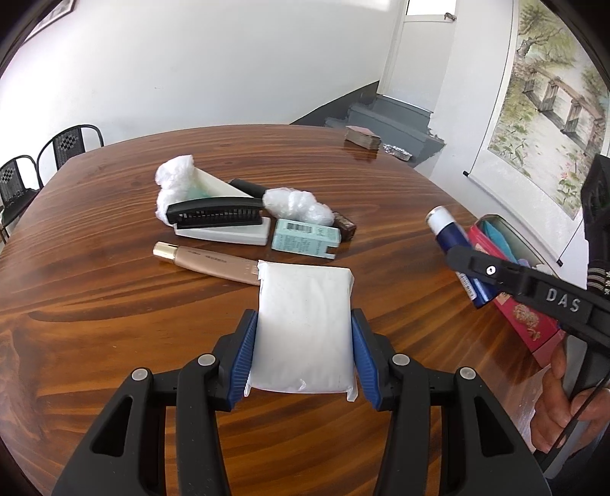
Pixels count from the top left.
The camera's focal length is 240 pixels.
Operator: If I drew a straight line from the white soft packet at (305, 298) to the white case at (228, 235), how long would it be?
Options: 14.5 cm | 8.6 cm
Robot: 14.5 cm
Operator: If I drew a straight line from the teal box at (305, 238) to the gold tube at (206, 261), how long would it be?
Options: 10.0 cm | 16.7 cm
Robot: 10.0 cm
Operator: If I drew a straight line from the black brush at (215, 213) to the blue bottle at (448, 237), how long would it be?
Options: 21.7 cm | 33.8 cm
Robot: 21.7 cm
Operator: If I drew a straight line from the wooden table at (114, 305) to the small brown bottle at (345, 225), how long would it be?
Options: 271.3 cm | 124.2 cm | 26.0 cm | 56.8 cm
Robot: 26.0 cm
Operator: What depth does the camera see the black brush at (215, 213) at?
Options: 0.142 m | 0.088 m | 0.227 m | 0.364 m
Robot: 0.227 m
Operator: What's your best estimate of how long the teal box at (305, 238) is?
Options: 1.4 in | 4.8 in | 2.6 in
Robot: 2.6 in
